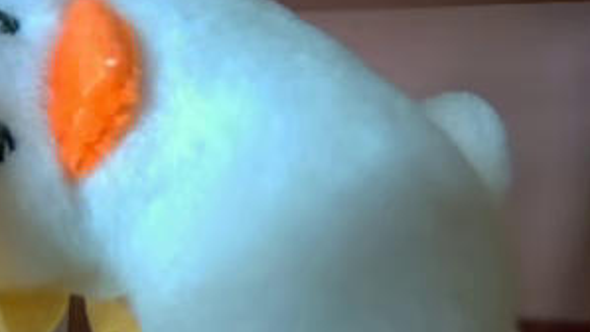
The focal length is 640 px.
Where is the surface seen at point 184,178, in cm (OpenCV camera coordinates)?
(-1.3, 0.2, 7.8)

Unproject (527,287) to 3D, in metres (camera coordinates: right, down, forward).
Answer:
(0.093, 0.048, 0.249)

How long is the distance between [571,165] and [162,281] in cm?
21.0

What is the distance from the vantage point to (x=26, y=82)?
8.1 centimetres

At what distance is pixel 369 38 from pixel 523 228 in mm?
105

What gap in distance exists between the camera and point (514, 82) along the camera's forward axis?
10.11 inches

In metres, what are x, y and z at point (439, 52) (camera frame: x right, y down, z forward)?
(0.061, -0.048, 0.270)

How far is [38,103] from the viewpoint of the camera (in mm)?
80

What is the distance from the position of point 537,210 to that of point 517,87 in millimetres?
50

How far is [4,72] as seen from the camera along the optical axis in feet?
0.265

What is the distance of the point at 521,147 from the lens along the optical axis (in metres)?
0.254

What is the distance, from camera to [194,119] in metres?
0.080

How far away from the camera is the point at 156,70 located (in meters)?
0.083

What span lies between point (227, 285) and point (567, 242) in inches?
8.12

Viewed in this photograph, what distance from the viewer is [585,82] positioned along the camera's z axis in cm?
24.6

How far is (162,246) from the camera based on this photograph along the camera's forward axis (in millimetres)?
77
